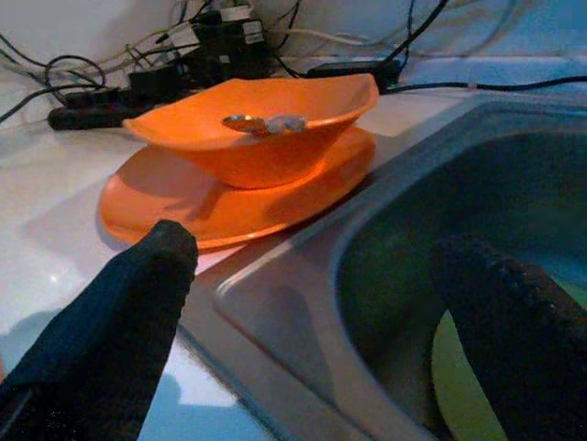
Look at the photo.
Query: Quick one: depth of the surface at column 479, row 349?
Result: It's 81 mm away.
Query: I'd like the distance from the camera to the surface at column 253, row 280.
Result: Approximately 202 mm.
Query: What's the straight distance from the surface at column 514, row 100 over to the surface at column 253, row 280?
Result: Around 373 mm.
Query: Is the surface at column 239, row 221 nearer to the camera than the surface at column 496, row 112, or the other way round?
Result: The surface at column 239, row 221 is in front.
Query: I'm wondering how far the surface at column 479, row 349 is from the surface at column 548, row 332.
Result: It's about 21 mm.
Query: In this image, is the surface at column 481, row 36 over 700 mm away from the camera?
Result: No.
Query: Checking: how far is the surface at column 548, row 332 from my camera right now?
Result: Roughly 62 mm.
